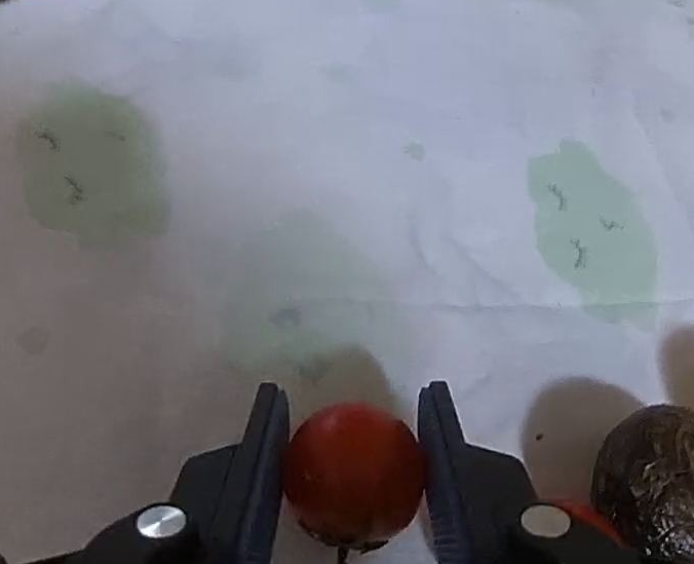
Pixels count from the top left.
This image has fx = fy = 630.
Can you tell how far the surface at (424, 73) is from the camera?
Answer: About 21.7 cm from the camera.
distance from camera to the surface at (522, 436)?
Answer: It's about 14.4 cm away.
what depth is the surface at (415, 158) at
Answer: Depth: 19.1 cm.
